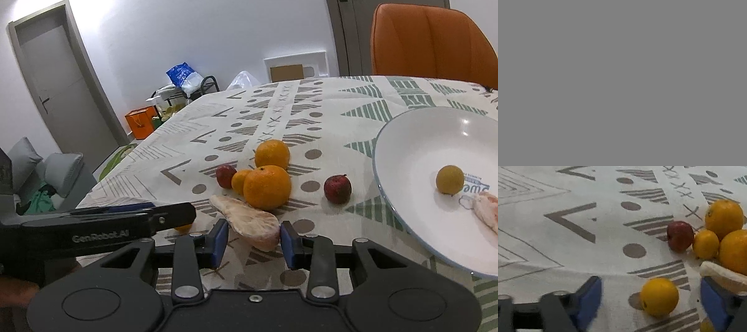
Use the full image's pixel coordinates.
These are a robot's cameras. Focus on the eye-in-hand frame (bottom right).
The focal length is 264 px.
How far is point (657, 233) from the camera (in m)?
0.227
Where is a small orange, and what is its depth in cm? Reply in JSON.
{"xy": [660, 296], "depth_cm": 15.6}
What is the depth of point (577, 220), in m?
0.211
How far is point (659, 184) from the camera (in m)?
0.294
